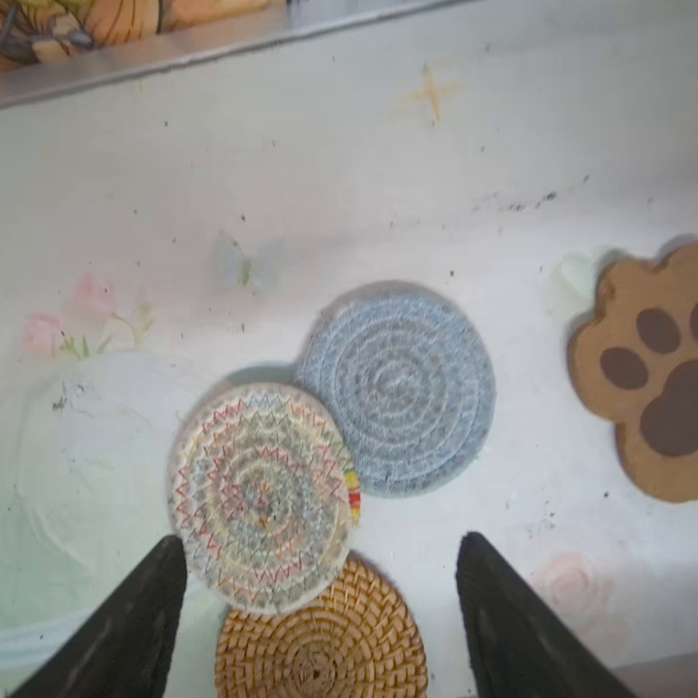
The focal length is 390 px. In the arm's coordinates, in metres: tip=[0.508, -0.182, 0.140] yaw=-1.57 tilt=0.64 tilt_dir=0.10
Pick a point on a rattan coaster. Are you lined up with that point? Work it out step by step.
Rattan coaster: pixel (344, 648)
Spot straight below the gripper: (336, 481)
Gap right in the picture ≈ 0.004 m
Gap up in the picture ≈ -0.080 m
Picture right, in the arm's axes = (cos(yaw), sin(yaw)) = (cos(-1.57), sin(-1.57)) = (0.001, -1.000)
Picture up, in the arm's axes = (-sin(yaw), cos(yaw)) = (1.000, 0.001)
Move = gap right * picture right + gap up * picture up = 0.004 * (0.001, -1.000) + (-0.080) * (1.000, 0.001) = (-0.080, -0.004) m
Goal = tip + move = (0.508, -0.182) + (-0.080, -0.004) = (0.428, -0.186) m
Length of the move = sqrt((-0.080)^2 + (-0.004)^2) = 0.080 m
Lined up (within 0.02 m)? 0.080 >= 0.02, so no
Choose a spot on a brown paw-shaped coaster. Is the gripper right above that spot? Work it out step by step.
Brown paw-shaped coaster: pixel (693, 350)
Spot straight below the gripper: (336, 481)
Gap right in the picture ≈ 0.187 m
Gap up in the picture ≈ 0.062 m
Picture right, in the arm's axes = (cos(yaw), sin(yaw)) = (cos(-1.57), sin(-1.57)) = (0.001, -1.000)
Picture up, in the arm's axes = (-sin(yaw), cos(yaw)) = (1.000, 0.001)
Move = gap right * picture right + gap up * picture up = 0.187 * (0.001, -1.000) + 0.062 * (1.000, 0.001) = (0.062, -0.187) m
Goal = tip + move = (0.508, -0.182) + (0.062, -0.187) = (0.570, -0.369) m
Length of the move = sqrt(0.062^2 + (-0.187)^2) = 0.197 m
Lined up (within 0.02 m)? 0.197 >= 0.02, so no
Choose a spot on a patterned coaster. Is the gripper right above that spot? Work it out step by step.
Patterned coaster: pixel (266, 498)
Spot straight below the gripper: (336, 481)
Gap right in the picture ≈ -0.037 m
Gap up in the picture ≈ -0.010 m
Picture right, in the arm's axes = (cos(yaw), sin(yaw)) = (cos(-1.57), sin(-1.57)) = (0.001, -1.000)
Picture up, in the arm's axes = (-sin(yaw), cos(yaw)) = (1.000, 0.001)
Move = gap right * picture right + gap up * picture up = -0.037 * (0.001, -1.000) + (-0.010) * (1.000, 0.001) = (-0.010, 0.037) m
Goal = tip + move = (0.508, -0.182) + (-0.010, 0.037) = (0.498, -0.145) m
Length of the move = sqrt((-0.010)^2 + 0.037^2) = 0.038 m
Lined up (within 0.02 m)? 0.038 >= 0.02, so no
